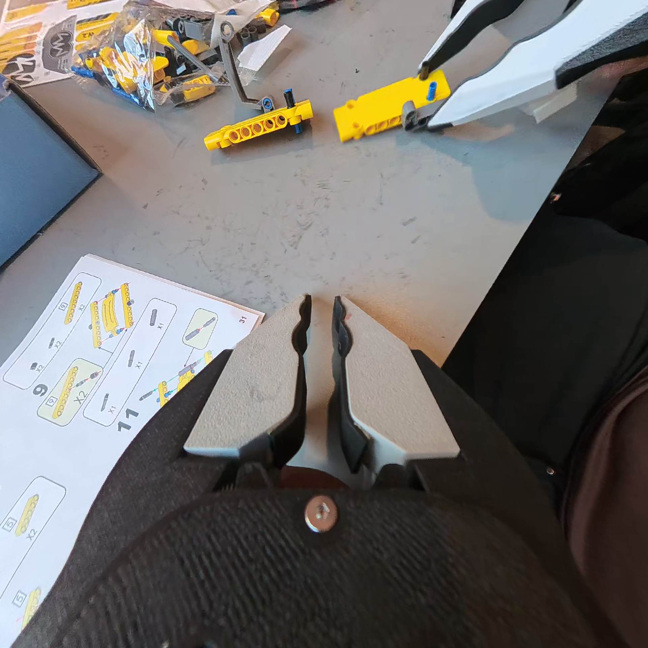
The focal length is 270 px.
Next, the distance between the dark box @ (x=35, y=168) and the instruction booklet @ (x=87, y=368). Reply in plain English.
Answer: I'd say 0.125 m.
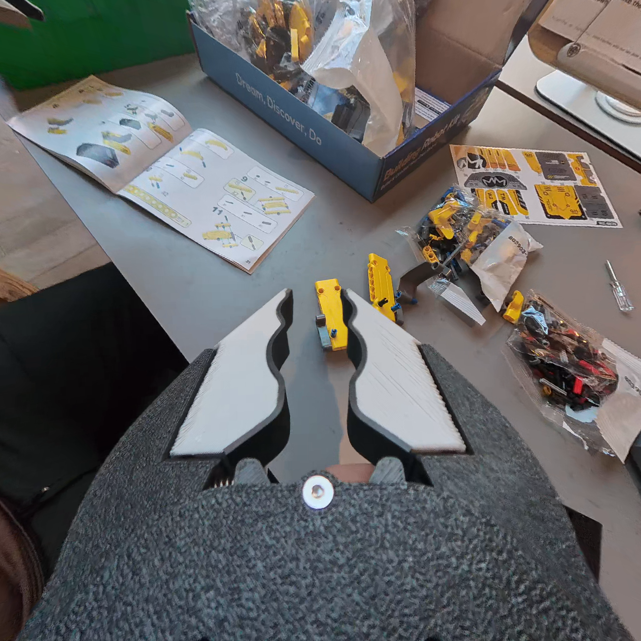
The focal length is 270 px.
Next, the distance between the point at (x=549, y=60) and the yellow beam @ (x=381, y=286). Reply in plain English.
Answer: I'd say 0.391 m.
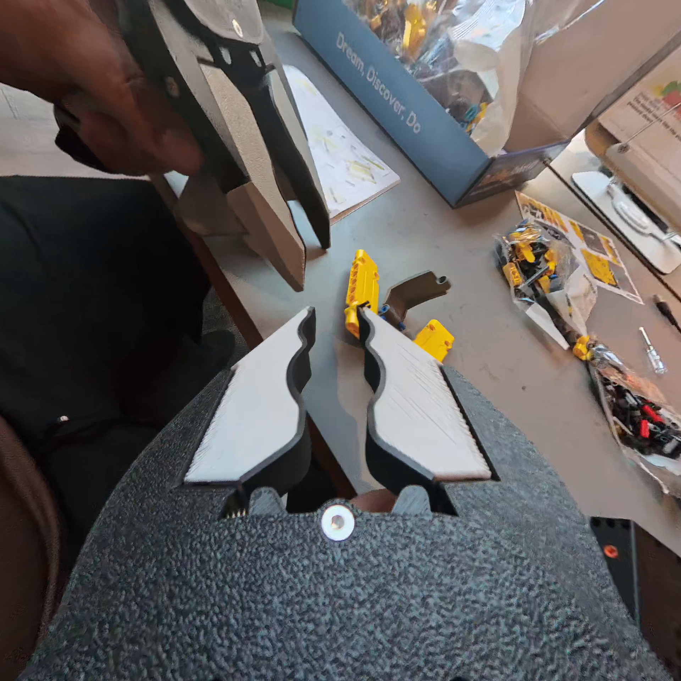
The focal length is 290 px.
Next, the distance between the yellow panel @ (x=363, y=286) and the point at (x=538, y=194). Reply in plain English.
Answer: I'd say 0.398 m.
